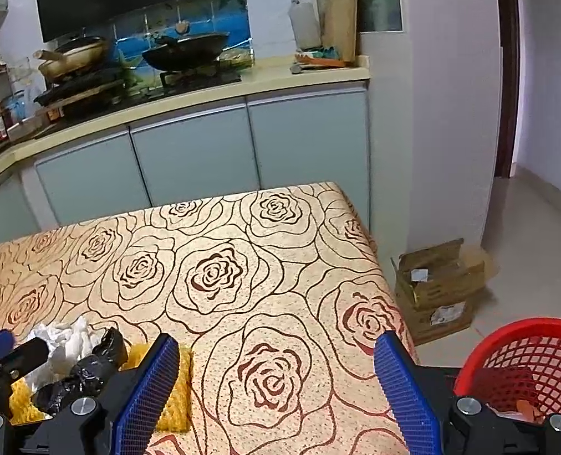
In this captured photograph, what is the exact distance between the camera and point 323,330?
0.880 ft

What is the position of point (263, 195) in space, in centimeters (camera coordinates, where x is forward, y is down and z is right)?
(48.9, -4.7, -2.5)

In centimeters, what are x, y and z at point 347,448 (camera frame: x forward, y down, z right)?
(17.7, 13.7, 4.3)

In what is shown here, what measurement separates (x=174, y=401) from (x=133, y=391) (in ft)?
0.491

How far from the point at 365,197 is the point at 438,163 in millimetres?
368

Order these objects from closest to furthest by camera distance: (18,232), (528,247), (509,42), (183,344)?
(183,344)
(18,232)
(528,247)
(509,42)

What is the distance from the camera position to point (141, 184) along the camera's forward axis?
40.20 inches

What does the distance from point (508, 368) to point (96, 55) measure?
1368mm

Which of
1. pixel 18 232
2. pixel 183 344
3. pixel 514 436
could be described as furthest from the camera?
pixel 18 232

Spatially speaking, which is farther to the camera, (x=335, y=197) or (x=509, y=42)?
(x=509, y=42)

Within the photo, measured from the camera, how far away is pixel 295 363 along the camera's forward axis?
0.795ft

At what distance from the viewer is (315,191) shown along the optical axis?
0.484m

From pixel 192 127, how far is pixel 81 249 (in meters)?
0.629

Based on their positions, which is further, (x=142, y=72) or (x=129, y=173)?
(x=142, y=72)

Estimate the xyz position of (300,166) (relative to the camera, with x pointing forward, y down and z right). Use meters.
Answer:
(1.094, -0.197, 0.065)

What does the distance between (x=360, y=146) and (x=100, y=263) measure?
0.914 metres

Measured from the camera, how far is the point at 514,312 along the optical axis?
1.024 meters

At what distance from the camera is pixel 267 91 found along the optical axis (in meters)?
0.964

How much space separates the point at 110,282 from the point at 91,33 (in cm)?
138.2

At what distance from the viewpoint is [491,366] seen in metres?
0.236

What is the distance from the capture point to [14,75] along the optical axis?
1.124m

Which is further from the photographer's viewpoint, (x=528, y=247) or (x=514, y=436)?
(x=528, y=247)

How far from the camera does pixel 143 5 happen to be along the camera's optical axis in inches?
43.37
